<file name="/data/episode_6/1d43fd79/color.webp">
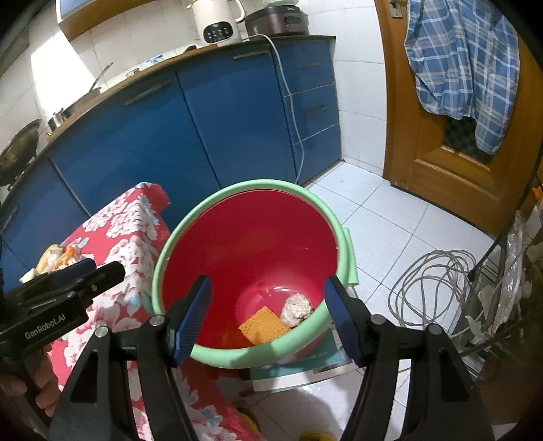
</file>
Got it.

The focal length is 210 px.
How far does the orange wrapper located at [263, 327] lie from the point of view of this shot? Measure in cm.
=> 37.9
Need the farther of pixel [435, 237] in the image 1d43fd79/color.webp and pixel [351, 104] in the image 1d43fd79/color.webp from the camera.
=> pixel [351, 104] in the image 1d43fd79/color.webp
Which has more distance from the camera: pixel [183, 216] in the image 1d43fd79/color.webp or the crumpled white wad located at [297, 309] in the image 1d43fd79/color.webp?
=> pixel [183, 216] in the image 1d43fd79/color.webp
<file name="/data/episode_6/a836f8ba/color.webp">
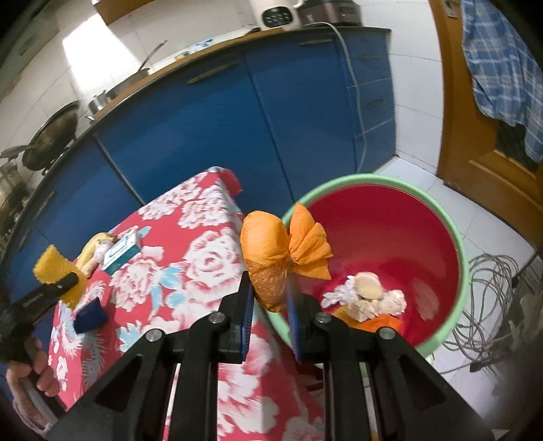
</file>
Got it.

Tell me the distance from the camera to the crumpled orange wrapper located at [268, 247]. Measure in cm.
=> 11.4
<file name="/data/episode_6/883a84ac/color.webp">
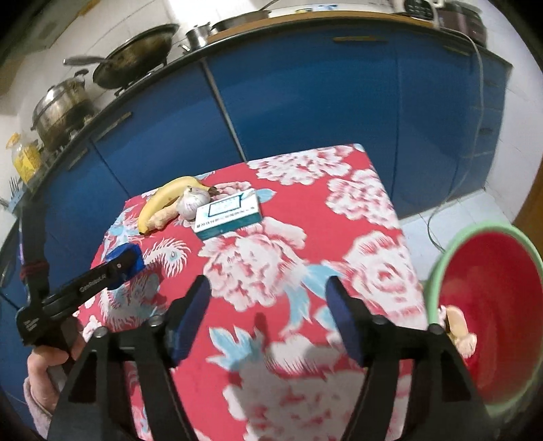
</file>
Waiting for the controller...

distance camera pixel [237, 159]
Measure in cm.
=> 53.0
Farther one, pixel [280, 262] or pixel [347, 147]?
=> pixel [347, 147]
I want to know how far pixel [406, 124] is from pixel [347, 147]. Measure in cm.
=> 35.0
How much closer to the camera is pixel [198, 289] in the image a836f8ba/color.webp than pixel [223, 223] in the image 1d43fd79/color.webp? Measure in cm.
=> 11.8
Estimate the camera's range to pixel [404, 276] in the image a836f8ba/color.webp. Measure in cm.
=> 32.3
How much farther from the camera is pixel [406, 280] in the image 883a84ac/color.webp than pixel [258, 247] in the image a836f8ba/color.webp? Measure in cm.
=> 4.7
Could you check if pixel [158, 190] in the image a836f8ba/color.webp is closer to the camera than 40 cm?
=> Nope
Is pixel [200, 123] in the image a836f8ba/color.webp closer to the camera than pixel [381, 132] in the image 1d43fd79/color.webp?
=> Yep
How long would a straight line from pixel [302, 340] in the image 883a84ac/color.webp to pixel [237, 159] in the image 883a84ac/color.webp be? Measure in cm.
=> 47.4
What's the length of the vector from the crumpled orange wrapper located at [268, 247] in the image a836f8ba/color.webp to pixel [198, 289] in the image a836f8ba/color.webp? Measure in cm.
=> 14.5
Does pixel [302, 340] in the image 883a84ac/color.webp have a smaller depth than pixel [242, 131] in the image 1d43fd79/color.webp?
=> Yep
